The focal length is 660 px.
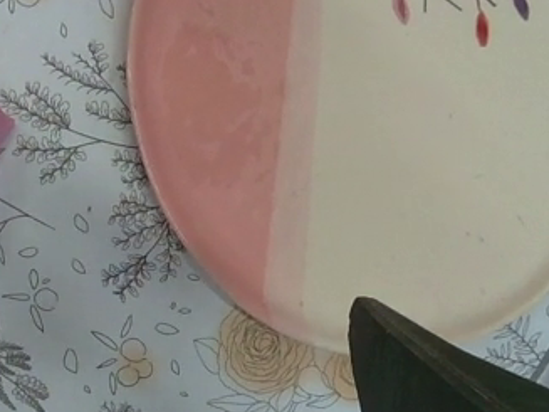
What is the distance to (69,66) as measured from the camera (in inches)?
8.69

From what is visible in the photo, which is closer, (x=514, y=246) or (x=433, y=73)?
(x=433, y=73)

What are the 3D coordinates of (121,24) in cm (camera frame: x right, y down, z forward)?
(-5.3, -6.3, 22.7)

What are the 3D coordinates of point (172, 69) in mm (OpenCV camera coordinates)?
(-36, -47, 227)

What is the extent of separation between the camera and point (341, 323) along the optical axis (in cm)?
25.2

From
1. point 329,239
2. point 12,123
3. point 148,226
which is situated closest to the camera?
point 12,123

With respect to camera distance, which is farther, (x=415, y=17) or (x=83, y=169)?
(x=415, y=17)

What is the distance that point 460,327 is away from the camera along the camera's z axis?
0.28 metres

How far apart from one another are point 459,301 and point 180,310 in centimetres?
11.7

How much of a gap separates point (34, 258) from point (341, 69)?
13.2 cm

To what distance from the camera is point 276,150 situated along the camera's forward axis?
0.25m

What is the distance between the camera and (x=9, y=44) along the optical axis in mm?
213

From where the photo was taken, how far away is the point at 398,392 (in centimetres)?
12.0

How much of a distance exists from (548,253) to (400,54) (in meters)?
0.11

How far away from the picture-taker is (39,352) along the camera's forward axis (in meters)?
0.22

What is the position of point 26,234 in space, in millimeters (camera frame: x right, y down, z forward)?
(-86, 10, 218)

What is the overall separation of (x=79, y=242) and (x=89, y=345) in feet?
0.12

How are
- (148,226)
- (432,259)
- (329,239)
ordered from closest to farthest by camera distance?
1. (148,226)
2. (329,239)
3. (432,259)

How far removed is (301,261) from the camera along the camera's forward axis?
24.9 cm

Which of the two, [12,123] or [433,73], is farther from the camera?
[433,73]

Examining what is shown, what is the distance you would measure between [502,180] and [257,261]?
11.3 centimetres

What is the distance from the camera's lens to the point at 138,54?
8.63 inches
